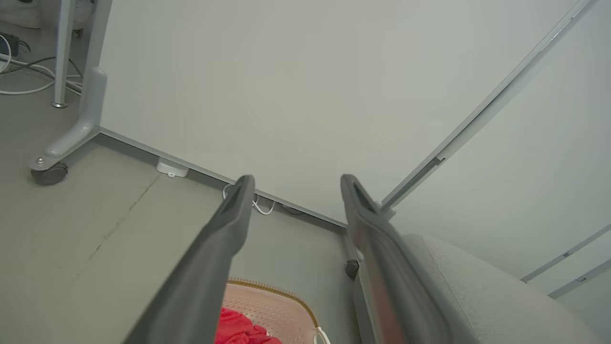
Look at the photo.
Input: If I'm looking through this camera, how far away is the pale partition panel at 306,95?
Options: 12 inches | 25 inches | 53 inches | 111 inches
Output: 25 inches
Input: Find the depth of the spot at 285,233.
Options: 47 inches | 23 inches | 33 inches
Output: 33 inches
Input: Is the gap between the camera and the spot at 504,166 smaller than 10 inches?
Options: No | Yes
Output: No
Input: How far is the spot at 285,233 located from the pale partition panel at 306,95?
Options: 37 inches | 27 inches | 19 inches
Output: 19 inches
